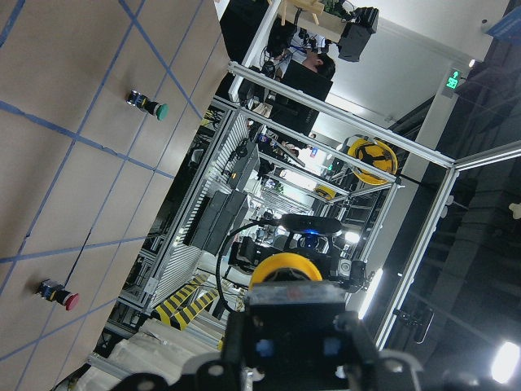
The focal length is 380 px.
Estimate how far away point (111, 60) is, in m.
0.681
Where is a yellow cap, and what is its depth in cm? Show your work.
Position in the image: (285, 260)
Edges: (253, 272), (315, 265)
Apparent size = √((315 − 253)² + (272 − 265)²) = 62 px
Actual size ≈ 3.2 cm
Depth = focal length × actual size / apparent size = 380 × 3.2 / 62 = 19.6 cm
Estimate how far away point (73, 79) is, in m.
0.603
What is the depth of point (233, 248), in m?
0.422
